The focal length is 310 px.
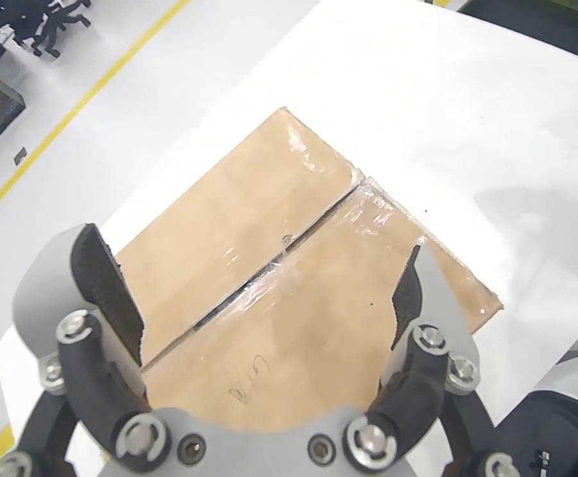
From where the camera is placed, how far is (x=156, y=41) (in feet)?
5.960

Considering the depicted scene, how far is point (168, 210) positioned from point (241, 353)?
15.4 centimetres

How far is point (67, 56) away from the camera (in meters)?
2.141

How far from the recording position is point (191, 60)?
164.8cm

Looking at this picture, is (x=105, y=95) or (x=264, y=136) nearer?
(x=264, y=136)

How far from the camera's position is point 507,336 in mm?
318

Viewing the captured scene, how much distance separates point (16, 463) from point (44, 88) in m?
2.954

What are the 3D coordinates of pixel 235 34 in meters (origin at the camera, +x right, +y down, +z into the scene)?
(-0.286, -1.116, 1.609)

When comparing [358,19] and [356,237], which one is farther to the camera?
[358,19]

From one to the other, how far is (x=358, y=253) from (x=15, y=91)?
3.060 m

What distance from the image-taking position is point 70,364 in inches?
2.57

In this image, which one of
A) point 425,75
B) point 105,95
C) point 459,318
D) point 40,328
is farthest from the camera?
point 105,95

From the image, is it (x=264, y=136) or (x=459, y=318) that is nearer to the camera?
(x=459, y=318)

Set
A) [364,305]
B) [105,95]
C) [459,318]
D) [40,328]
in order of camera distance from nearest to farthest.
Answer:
[40,328], [459,318], [364,305], [105,95]

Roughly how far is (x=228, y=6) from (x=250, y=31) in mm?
332

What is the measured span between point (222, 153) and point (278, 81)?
0.523 ft

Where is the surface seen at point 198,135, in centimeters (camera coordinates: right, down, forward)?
(-16.1, -18.5, 53.3)

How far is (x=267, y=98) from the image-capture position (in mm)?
514

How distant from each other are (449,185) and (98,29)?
2.870 m

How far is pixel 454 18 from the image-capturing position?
46.2 cm

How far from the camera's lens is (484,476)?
0.066m

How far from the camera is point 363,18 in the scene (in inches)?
20.27

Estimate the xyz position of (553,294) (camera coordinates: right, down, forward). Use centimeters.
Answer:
(26.8, 5.7, 31.9)
